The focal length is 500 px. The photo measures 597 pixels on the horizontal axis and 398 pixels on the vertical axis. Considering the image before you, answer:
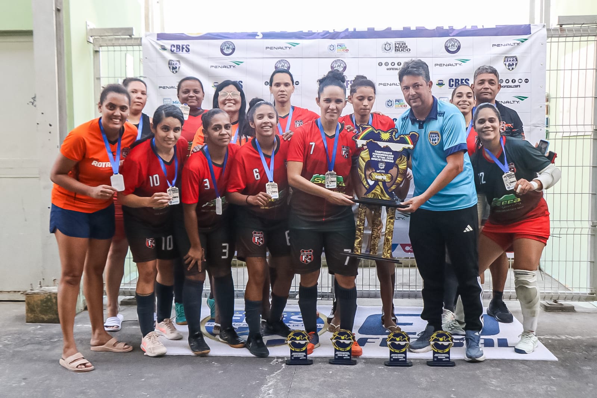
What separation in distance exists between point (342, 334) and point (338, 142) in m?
1.39

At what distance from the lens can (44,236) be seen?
493 centimetres

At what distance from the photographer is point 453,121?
366 cm

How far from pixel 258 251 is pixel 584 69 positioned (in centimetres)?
382

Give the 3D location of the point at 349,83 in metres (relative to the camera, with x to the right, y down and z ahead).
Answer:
(0.50, -1.14, 5.00)

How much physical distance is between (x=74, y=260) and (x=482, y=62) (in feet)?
13.3

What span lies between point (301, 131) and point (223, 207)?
83 centimetres

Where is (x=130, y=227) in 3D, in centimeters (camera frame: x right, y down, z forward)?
(-127, 21, 379)

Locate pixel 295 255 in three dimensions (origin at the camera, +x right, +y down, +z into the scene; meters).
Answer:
(-0.02, 0.42, 3.77)

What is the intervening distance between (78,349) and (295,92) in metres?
3.02

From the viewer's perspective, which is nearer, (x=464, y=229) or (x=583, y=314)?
(x=464, y=229)

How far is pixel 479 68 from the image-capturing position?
473 centimetres

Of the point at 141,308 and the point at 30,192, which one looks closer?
the point at 141,308

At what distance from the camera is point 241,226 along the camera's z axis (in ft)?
12.7

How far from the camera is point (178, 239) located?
3883 mm

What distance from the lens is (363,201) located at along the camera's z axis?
3.54m

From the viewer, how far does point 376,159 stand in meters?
3.63

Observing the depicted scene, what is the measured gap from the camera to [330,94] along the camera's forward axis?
145 inches

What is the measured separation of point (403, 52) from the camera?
495 centimetres

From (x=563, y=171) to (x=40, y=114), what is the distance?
5.43 meters
